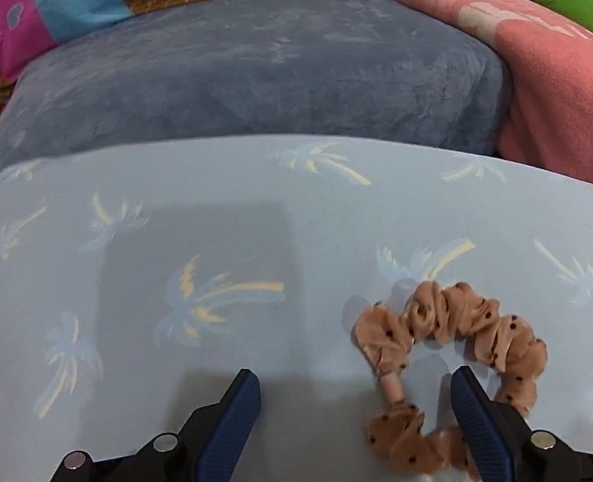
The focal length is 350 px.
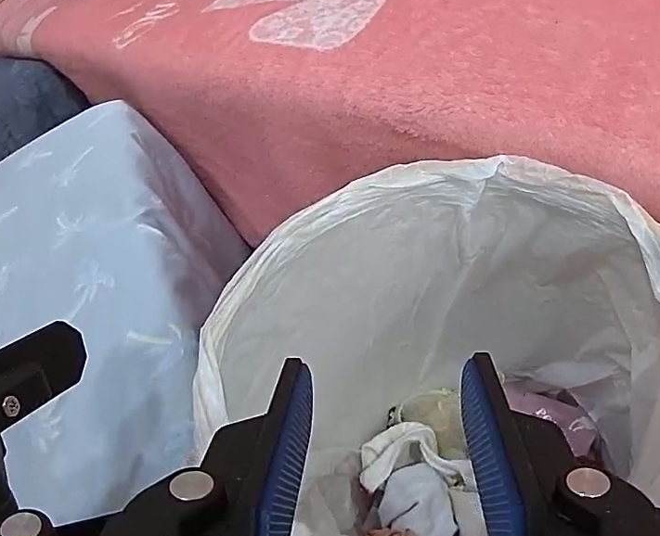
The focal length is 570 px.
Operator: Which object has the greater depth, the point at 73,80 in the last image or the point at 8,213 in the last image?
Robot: the point at 73,80 in the last image
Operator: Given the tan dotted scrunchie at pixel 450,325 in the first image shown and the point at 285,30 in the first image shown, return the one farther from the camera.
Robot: the point at 285,30 in the first image shown
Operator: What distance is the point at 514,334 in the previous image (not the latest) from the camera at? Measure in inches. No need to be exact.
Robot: 4 inches
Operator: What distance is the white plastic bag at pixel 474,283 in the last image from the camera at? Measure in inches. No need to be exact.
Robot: 14 inches
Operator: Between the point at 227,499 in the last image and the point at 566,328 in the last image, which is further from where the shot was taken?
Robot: the point at 566,328 in the last image
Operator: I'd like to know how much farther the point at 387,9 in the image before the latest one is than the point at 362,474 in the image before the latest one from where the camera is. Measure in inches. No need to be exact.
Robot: 15 inches
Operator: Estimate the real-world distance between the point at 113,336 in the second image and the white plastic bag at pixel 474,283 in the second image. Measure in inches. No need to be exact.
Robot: 9 inches
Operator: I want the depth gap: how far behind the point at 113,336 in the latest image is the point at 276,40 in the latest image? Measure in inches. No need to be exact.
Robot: 4 inches
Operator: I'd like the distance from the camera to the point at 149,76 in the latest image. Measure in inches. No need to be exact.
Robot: 20 inches
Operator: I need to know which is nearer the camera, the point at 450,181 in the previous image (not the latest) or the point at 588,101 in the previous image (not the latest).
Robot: the point at 450,181 in the previous image (not the latest)
